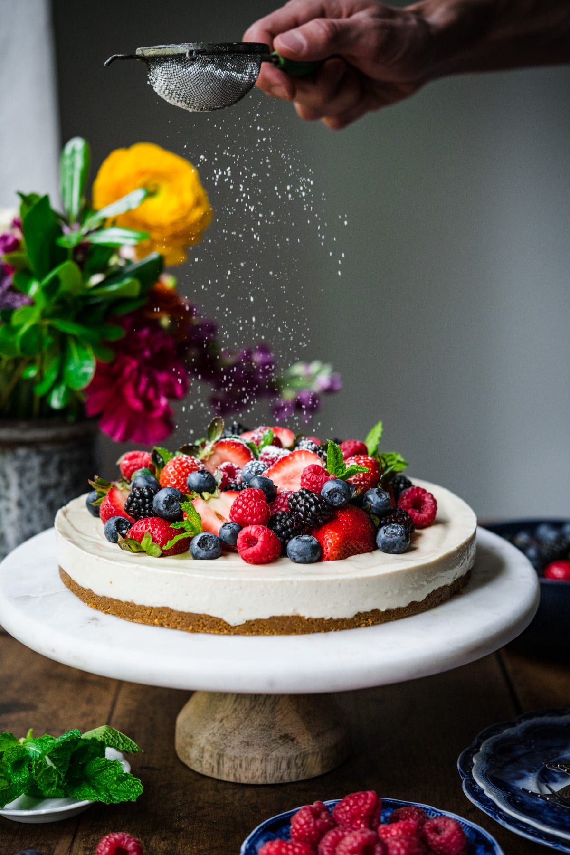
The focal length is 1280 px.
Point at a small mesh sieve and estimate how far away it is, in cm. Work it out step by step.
Location: (209, 71)
Edges: (105, 64), (320, 64)
Size in pixels = 320 - 105 = 215 px
Actual size: about 12.9 cm
Depth = focal length * actual size / size in pixels = 1280 * 12.9 / 215 = 76.8 cm
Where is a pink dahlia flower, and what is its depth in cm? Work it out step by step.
Location: (138, 384)
Edges: (123, 441), (150, 321)
Size in pixels = sqrt((150 - 123)^2 + (441 - 321)^2) = 123 px
Actual size: about 8.6 cm
Depth = focal length * actual size / size in pixels = 1280 * 8.6 / 123 = 89.5 cm
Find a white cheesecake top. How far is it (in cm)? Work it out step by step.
Location: (274, 578)
Edges: (66, 571), (469, 568)
Size in pixels = sqrt((469 - 66)^2 + (571 - 568)^2) = 403 px
Actual size: about 21.2 cm
Depth = focal length * actual size / size in pixels = 1280 * 21.2 / 403 = 67.3 cm
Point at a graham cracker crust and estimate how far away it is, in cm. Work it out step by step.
Location: (254, 625)
Edges: (62, 581), (459, 591)
Size in pixels = sqrt((459 - 62)^2 + (591 - 581)^2) = 397 px
Actual size: about 20.7 cm
Depth = focal length * actual size / size in pixels = 1280 * 20.7 / 397 = 66.7 cm
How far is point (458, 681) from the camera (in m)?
0.832
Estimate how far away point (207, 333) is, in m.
0.933
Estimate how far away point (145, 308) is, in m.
0.910
